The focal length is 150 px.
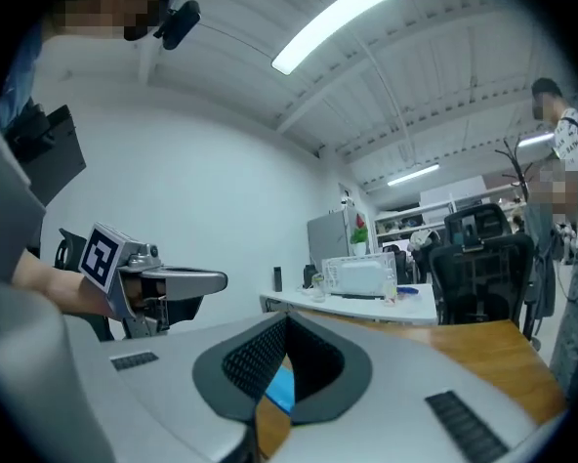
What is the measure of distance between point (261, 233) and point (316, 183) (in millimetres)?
1256

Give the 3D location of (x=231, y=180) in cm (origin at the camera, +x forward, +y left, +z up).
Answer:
(122.5, 50.8, 45.9)

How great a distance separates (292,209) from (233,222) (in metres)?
0.711

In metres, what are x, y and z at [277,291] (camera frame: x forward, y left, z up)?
(1.215, 0.098, -0.522)

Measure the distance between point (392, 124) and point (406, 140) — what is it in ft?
1.078

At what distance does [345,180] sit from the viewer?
2288 mm

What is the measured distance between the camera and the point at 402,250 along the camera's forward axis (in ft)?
6.525

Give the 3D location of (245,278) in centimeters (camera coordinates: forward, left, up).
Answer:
(114.4, 35.7, -38.9)

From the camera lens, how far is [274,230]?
1.434 meters

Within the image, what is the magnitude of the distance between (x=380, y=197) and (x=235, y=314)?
14.217 ft

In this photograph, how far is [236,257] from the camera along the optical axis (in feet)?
3.709

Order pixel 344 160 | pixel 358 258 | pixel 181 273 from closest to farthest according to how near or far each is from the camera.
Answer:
pixel 181 273 < pixel 358 258 < pixel 344 160

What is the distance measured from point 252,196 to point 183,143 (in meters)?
0.778

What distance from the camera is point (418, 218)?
2.966 meters

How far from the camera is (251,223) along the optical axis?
1.281 meters

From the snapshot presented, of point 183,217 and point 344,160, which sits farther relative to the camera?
point 344,160

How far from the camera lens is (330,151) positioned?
7.200 feet

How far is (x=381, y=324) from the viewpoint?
0.463 meters

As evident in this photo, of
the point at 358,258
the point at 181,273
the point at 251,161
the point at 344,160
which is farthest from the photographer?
the point at 344,160

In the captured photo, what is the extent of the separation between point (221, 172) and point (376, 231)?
11.740ft

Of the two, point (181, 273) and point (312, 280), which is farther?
point (312, 280)

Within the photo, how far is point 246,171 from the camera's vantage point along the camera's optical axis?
52.71 inches

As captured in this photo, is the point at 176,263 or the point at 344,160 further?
the point at 344,160
